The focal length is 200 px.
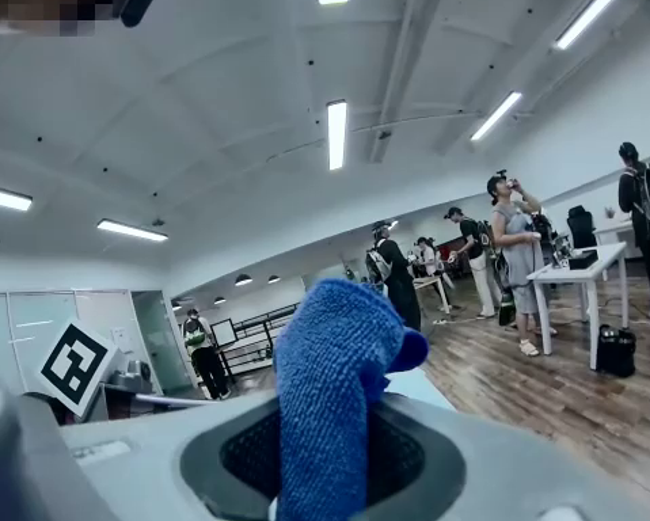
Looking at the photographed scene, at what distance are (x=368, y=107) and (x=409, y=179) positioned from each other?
6.109ft

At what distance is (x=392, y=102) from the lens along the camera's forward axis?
8.606 feet

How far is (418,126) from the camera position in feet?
11.031

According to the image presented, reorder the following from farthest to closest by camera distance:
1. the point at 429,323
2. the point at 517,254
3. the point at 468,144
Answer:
the point at 468,144
the point at 429,323
the point at 517,254

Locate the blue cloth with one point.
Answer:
[338, 357]

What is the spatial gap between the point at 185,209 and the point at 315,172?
2815 millimetres

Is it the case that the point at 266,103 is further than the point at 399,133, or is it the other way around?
the point at 399,133

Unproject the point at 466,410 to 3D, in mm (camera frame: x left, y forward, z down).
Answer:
(-1069, 1100, 1096)

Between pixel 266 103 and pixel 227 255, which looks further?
pixel 227 255

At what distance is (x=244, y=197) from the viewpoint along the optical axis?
4.077 metres

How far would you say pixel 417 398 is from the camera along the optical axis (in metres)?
0.555

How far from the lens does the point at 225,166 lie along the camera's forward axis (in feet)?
10.560

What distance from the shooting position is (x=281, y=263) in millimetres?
5138

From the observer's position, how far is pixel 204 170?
309.4 centimetres

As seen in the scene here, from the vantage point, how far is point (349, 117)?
2.966 metres

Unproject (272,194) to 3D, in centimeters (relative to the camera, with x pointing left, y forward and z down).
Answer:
(107.8, 409.3, -136.2)

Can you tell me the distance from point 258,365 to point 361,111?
5.152m

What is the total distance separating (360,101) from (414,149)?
2004 mm
